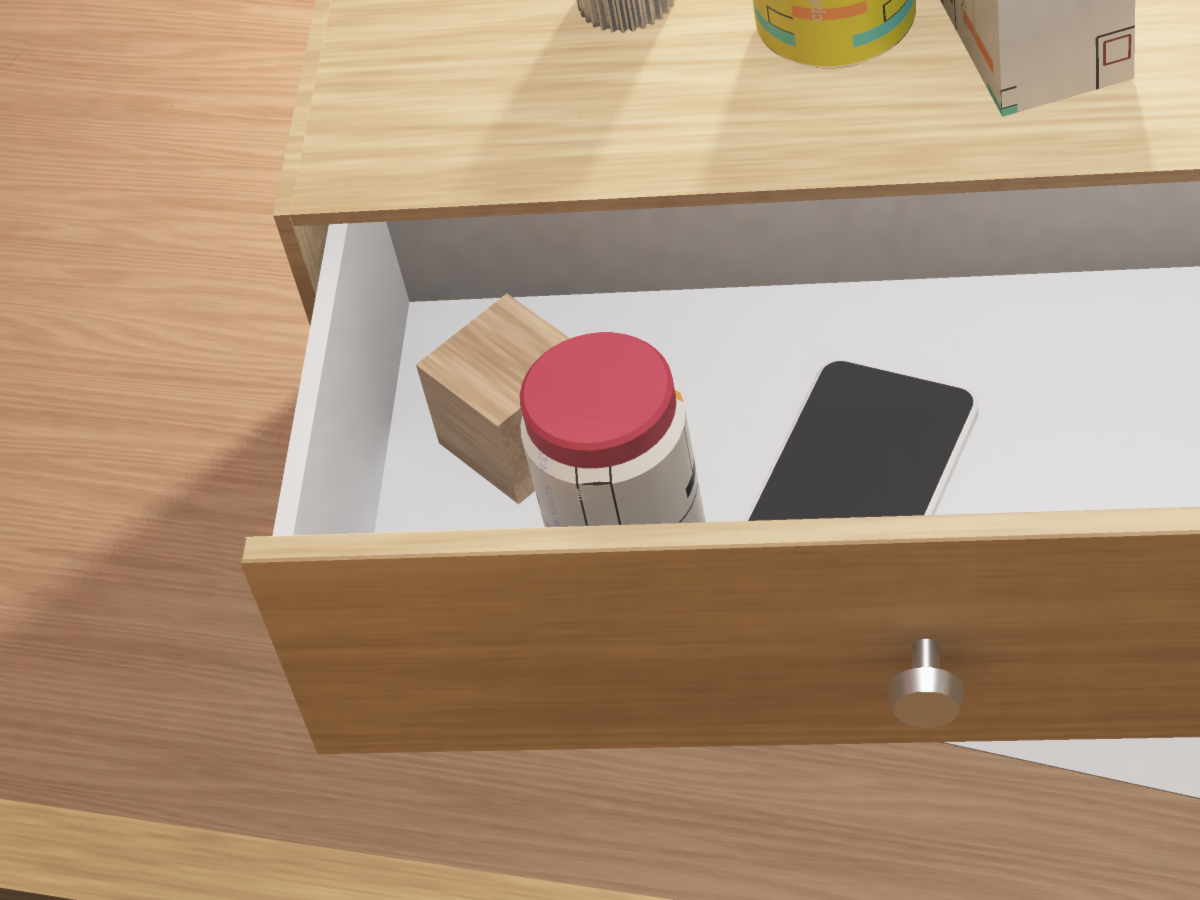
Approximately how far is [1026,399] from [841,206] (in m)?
0.115

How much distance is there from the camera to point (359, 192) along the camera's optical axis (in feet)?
3.625

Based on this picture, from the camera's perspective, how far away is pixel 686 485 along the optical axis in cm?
107.4

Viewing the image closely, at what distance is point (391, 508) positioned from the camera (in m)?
1.177

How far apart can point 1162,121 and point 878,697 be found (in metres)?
0.250

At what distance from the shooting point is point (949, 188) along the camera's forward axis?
1.065m

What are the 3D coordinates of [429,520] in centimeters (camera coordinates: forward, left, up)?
(117.0, 7.3, -3.0)

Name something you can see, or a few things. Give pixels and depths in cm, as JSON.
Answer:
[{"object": "jar", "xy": [608, 435], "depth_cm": 103.3}]

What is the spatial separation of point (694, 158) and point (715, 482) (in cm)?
14.8

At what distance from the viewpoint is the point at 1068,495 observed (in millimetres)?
1130

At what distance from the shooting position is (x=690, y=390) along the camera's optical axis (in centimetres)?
119.5

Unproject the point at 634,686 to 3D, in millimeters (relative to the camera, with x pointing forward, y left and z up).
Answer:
(1049, -13, -91)

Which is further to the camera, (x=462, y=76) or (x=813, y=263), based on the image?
(x=813, y=263)

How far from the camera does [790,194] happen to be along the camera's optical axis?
3.523ft

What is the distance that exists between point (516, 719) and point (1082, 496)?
25.3 cm

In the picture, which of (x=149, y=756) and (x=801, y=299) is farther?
(x=149, y=756)

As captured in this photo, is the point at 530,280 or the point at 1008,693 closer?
the point at 1008,693

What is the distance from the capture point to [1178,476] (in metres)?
1.128
